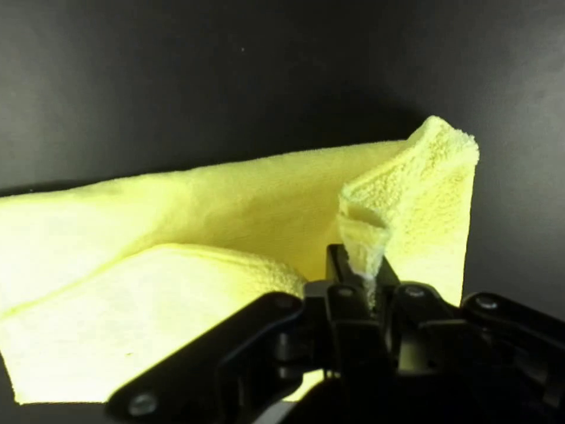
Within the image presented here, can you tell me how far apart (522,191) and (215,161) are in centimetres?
17.3

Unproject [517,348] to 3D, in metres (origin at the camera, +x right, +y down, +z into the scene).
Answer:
(0.062, 0.036, 0.116)

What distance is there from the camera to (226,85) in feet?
0.759

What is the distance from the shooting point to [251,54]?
224 mm

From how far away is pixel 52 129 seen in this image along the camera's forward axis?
24.8cm

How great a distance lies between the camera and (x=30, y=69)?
0.776ft

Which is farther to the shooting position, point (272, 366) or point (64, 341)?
point (64, 341)

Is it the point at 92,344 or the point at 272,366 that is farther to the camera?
the point at 92,344

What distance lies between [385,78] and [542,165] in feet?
0.325

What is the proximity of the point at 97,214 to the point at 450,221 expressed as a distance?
0.196 metres

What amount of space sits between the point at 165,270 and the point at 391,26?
17.8 cm

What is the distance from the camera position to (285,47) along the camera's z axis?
8.74 inches

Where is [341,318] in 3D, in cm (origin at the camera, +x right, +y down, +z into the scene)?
(1.5, 2.7, 10.9)

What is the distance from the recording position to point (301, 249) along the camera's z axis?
0.251 metres

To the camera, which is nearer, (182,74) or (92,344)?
(182,74)

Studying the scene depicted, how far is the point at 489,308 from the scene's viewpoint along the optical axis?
0.388ft

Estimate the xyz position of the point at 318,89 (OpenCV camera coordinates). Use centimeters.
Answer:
(1.9, -6.5, 22.9)

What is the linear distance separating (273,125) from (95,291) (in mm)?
152

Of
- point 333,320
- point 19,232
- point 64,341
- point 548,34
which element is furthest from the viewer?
point 64,341

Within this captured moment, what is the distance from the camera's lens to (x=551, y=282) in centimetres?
26.4

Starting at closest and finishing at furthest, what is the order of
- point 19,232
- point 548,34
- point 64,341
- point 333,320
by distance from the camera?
point 333,320
point 548,34
point 19,232
point 64,341

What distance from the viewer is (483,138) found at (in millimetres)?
233

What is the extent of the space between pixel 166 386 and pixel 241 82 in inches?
6.94
